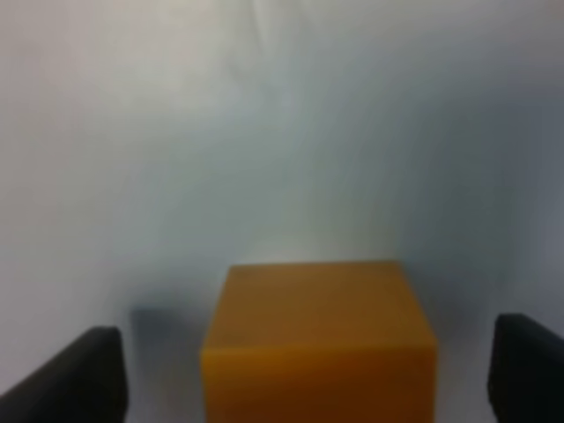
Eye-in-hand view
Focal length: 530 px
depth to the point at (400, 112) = 119 millimeters
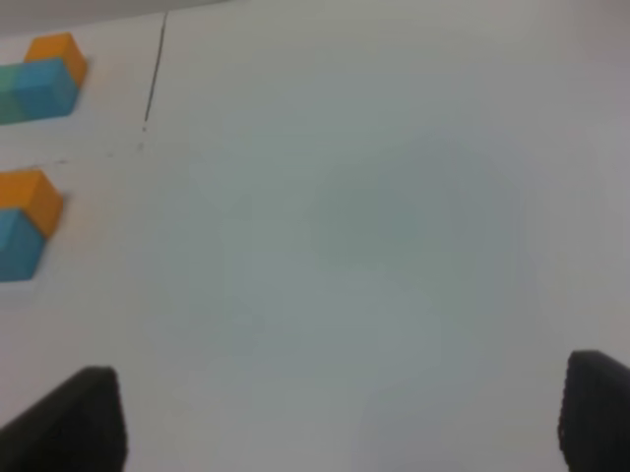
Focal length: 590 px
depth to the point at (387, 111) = 477 millimeters
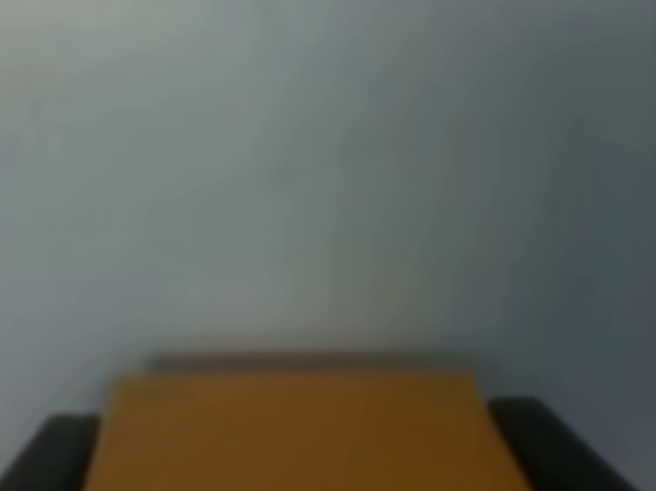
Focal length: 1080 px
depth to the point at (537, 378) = 140 millimeters
